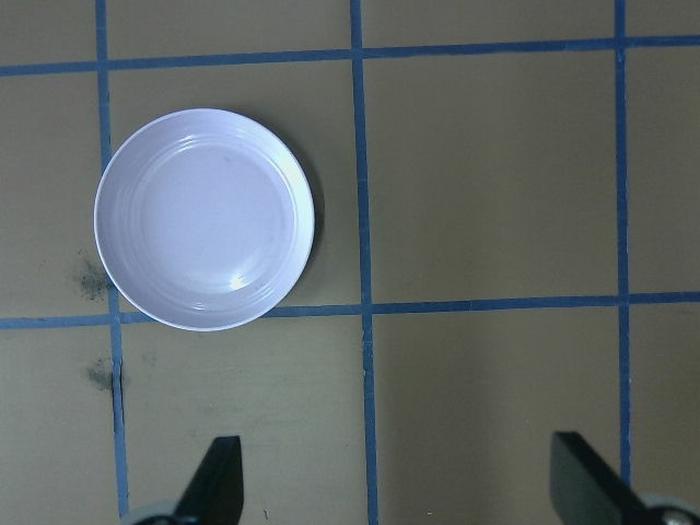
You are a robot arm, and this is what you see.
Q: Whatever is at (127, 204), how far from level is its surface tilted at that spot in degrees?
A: 29 degrees.
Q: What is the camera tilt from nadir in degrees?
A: 3 degrees.
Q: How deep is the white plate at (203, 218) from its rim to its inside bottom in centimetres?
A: 2 centimeters.
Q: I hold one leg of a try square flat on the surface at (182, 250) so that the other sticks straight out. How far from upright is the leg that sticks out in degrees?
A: 2 degrees.
